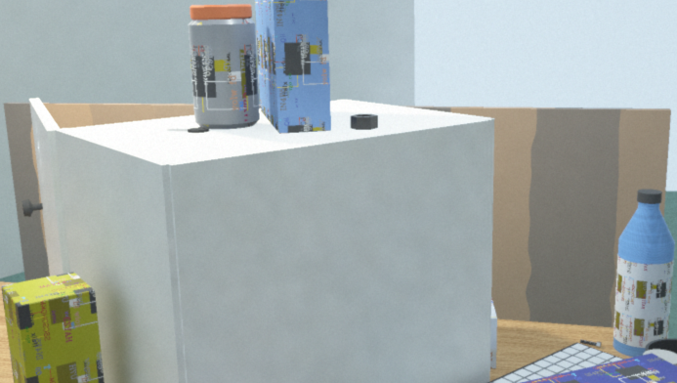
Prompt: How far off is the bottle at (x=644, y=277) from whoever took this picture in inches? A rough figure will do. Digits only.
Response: 40

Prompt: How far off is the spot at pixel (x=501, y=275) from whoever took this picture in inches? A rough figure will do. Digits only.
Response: 54

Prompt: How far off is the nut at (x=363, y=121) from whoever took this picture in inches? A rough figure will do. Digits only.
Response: 33

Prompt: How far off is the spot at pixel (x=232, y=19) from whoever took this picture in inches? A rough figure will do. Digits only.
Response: 33

